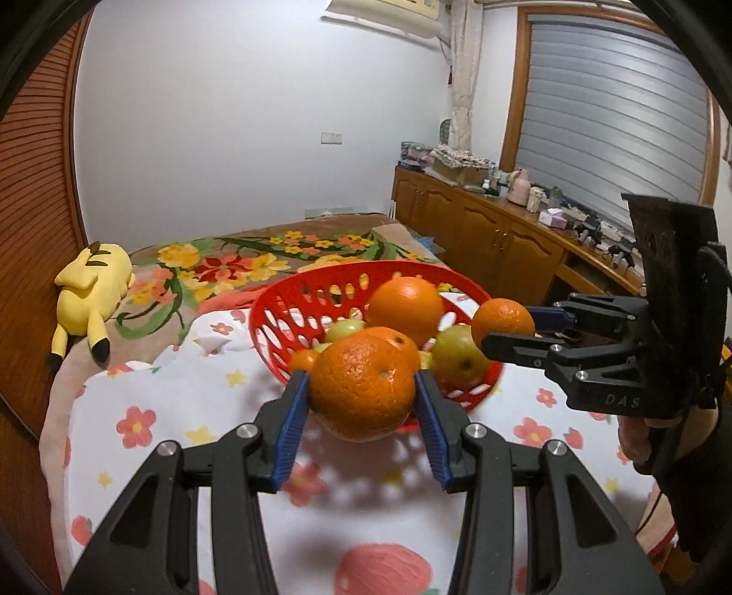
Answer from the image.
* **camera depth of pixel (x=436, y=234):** 190 centimeters
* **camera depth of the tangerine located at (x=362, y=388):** 10 centimeters
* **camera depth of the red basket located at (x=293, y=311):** 31 centimeters
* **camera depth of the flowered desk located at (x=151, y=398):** 23 centimeters
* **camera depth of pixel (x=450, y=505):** 19 centimeters
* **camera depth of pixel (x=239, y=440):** 7 centimeters
